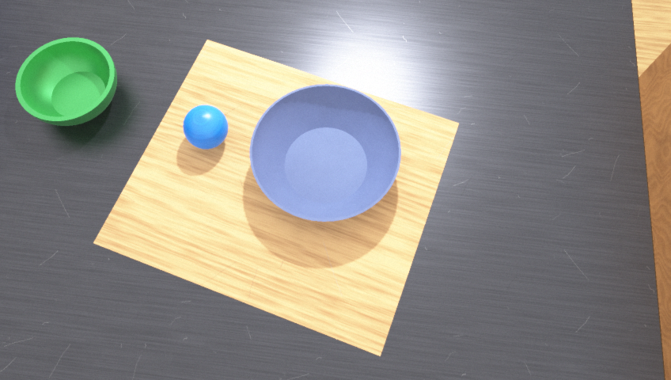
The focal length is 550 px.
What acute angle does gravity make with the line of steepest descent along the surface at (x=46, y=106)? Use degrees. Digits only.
43
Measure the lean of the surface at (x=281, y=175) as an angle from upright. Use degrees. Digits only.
47
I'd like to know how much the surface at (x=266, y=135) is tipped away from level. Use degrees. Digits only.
53
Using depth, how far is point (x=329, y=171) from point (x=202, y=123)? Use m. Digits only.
0.119
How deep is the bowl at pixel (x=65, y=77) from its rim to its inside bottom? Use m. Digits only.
0.028
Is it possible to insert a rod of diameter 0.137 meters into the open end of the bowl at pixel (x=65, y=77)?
No.
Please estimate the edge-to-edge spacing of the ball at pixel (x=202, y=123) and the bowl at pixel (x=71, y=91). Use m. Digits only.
0.073
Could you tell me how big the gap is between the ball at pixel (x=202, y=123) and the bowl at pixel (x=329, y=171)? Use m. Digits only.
0.029
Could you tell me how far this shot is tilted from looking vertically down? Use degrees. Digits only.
21
